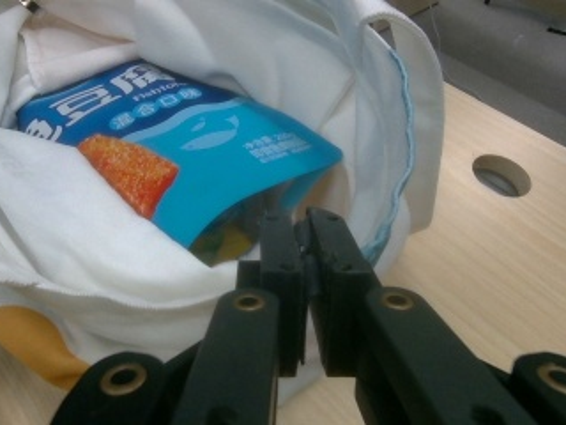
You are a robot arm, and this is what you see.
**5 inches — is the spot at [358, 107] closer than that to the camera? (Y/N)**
N

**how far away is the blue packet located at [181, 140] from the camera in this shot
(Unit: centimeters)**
20.2 centimeters

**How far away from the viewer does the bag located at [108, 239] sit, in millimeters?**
157 millimeters

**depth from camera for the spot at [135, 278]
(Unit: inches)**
5.8 inches

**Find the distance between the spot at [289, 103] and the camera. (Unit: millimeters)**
239 millimeters

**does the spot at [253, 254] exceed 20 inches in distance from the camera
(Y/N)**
N

